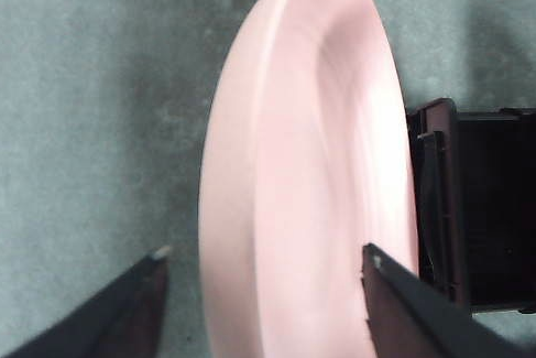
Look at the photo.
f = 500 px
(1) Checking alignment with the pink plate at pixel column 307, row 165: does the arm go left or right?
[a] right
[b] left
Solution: a
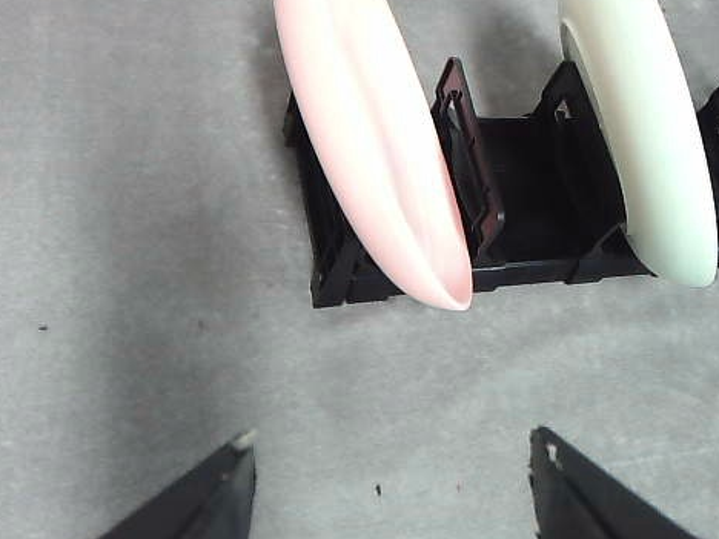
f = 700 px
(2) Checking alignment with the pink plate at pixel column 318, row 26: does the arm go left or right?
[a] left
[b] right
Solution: a
